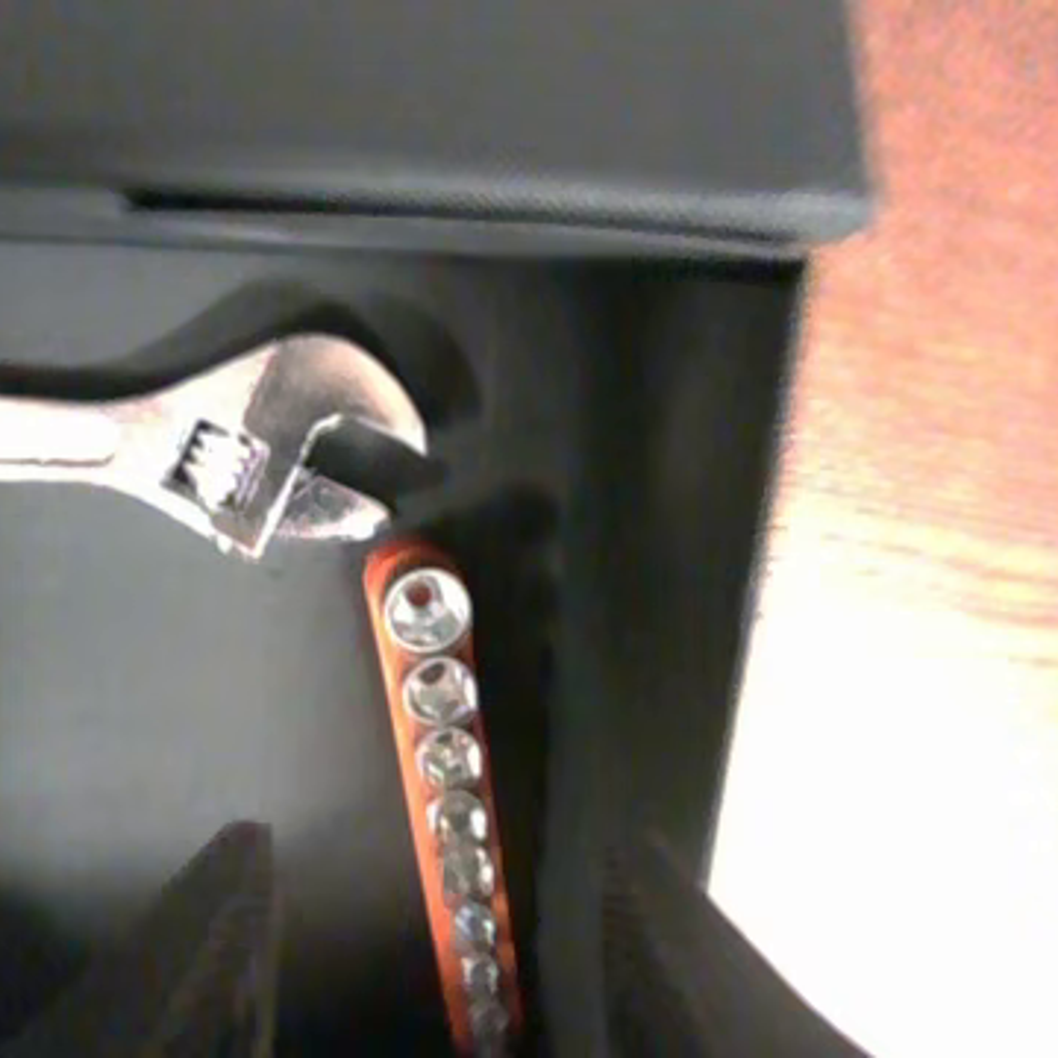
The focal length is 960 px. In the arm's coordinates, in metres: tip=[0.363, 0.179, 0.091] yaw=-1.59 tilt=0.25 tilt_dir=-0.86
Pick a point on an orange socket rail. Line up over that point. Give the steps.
Orange socket rail: pixel (407, 568)
Going straight down, the gripper lands at: (343, 571)
Gap right in the picture ≈ 0.012 m
Gap up in the picture ≈ 0.003 m
Picture right, in the arm's axes = (cos(yaw), sin(yaw)) = (cos(-1.59), sin(-1.59)) = (-0.019, -1.000)
Picture up, in the arm's axes = (-sin(yaw), cos(yaw)) = (1.000, -0.019)
Move = gap right * picture right + gap up * picture up = 0.012 * (-0.019, -1.000) + 0.003 * (1.000, -0.019) = (0.003, -0.012) m
New position = tip + move = (0.363, 0.179) + (0.003, -0.012) = (0.366, 0.167) m
Length of the move = sqrt(0.003^2 + (-0.012)^2) = 0.012 m
Already lined up (within 0.02 m)? 0.012 < 0.02, so yes
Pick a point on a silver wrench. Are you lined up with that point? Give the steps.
Silver wrench: pixel (198, 445)
Going straight down, the gripper lands at: (343, 571)
Gap right in the picture ≈ -0.026 m
Gap up in the picture ≈ 0.028 m
Picture right, in the arm's axes = (cos(yaw), sin(yaw)) = (cos(-1.59), sin(-1.59)) = (-0.019, -1.000)
Picture up, in the arm's axes = (-sin(yaw), cos(yaw)) = (1.000, -0.019)
Move = gap right * picture right + gap up * picture up = -0.026 * (-0.019, -1.000) + 0.028 * (1.000, -0.019) = (0.028, 0.025) m
New position = tip + move = (0.363, 0.179) + (0.028, 0.025) = (0.391, 0.204) m
Length of the move = sqrt(0.028^2 + 0.025^2) = 0.038 m
Lined up (within 0.02 m)? 0.038 >= 0.02, so no
